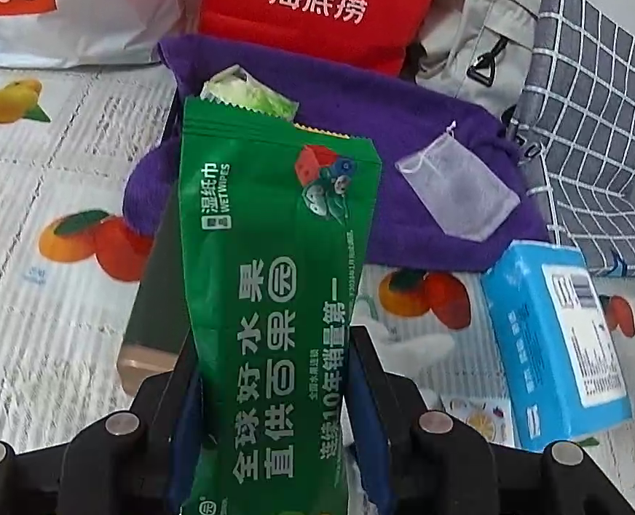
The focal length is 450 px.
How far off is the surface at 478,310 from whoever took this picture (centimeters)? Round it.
About 35 centimeters
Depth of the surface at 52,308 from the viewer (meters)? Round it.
About 0.24 meters
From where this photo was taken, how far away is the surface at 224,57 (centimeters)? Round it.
About 39 centimeters
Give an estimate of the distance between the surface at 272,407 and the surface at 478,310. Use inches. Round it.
About 11 inches
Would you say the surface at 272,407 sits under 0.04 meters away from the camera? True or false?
False
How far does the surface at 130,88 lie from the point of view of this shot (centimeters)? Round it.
About 37 centimeters
